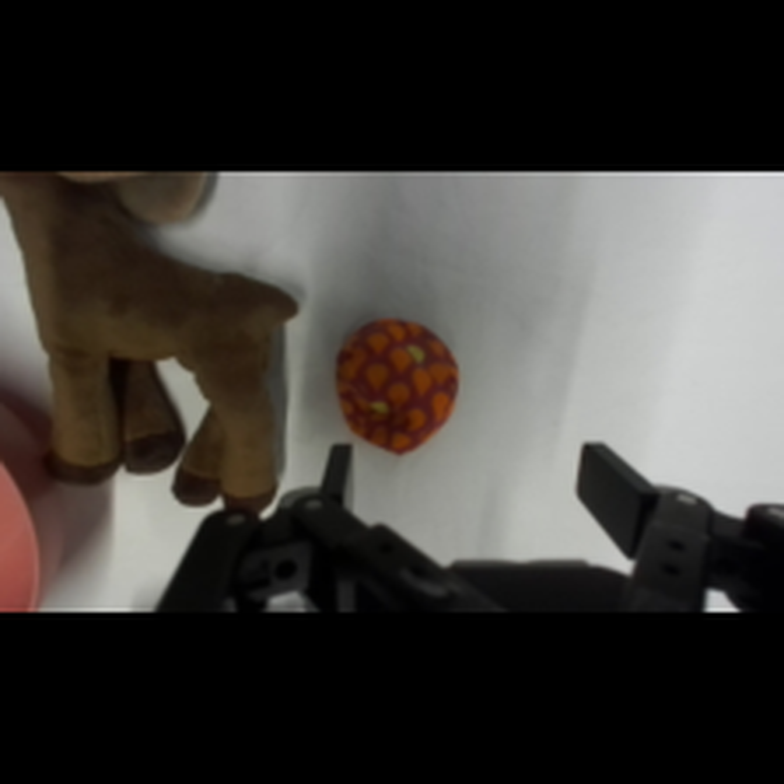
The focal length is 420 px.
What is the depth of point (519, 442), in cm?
26.4
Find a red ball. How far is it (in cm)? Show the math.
Pixel: (397, 386)
Opposite edges: (397, 320), (397, 453)
Size in pixels = 453 − 320 = 133 px
Real size ≈ 6.6 cm
Distance = focal length × real size ÷ size in pixels = 420 × 6.6 ÷ 133 = 20.8 cm
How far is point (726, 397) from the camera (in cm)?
27.6
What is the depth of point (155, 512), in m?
0.24
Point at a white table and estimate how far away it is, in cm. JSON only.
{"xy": [596, 299], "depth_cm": 25.2}
